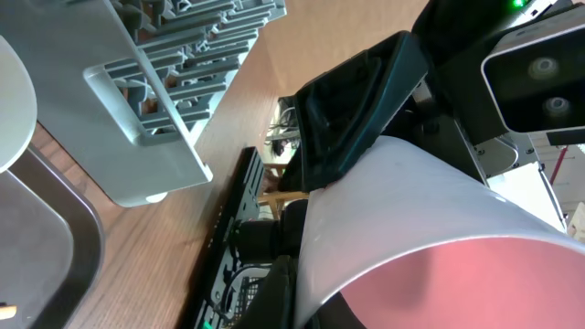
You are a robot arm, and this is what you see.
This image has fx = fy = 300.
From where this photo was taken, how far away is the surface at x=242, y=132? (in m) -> 0.574 meters
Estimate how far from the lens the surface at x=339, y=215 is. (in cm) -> 8.3 centimeters
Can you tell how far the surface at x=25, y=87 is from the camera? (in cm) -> 12.7 centimeters
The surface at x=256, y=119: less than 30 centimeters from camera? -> no
